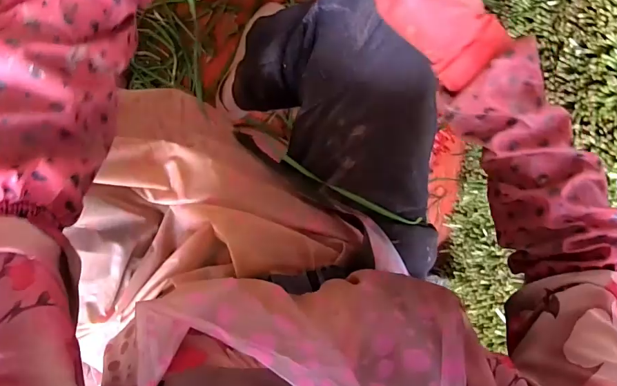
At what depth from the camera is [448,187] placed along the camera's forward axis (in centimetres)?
94.4

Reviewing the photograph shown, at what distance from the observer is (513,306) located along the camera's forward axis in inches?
12.80

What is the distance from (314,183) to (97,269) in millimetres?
244

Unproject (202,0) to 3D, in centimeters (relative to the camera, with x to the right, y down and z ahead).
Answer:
(-18.9, -33.0, 67.0)

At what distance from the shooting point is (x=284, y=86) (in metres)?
0.503

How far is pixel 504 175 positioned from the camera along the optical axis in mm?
311

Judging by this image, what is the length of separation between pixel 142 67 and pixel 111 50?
1.558ft

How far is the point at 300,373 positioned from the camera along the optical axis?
0.615 ft

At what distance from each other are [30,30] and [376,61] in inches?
11.55

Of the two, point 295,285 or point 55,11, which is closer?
point 55,11

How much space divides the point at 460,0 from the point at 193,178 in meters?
0.284

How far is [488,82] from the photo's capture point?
0.864 ft

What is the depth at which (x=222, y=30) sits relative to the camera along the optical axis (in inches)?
28.22

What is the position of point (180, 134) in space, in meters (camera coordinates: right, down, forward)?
(-0.151, -0.066, 0.484)

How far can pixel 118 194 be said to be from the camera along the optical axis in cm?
37.4

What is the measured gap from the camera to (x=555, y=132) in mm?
280

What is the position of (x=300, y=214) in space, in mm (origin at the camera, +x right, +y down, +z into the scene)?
(-7, 20, 398)

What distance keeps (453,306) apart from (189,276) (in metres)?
0.217

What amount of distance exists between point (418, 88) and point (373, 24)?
0.246ft
